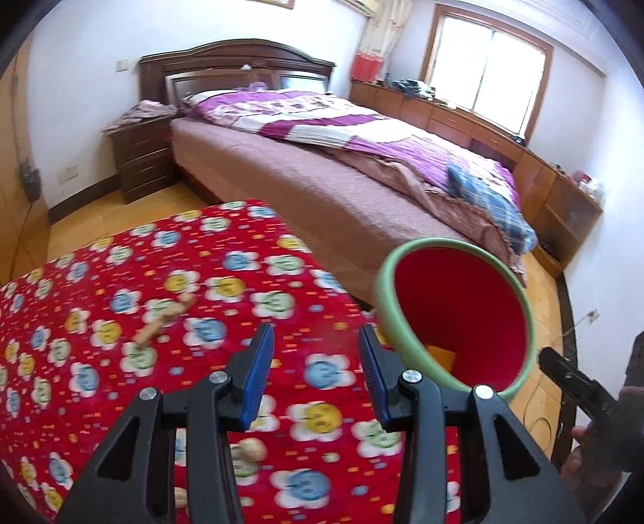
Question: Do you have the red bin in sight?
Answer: Yes.

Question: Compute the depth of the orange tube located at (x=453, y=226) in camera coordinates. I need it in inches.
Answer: I can't tell, because I don't see any orange tube.

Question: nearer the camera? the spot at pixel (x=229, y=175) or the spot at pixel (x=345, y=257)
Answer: The spot at pixel (x=345, y=257).

